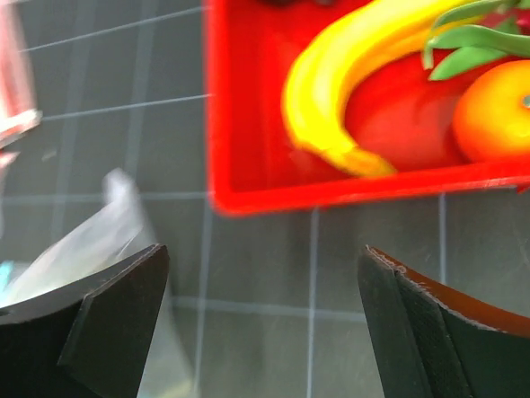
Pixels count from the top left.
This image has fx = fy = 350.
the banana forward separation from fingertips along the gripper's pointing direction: 7 inches
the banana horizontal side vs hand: Right
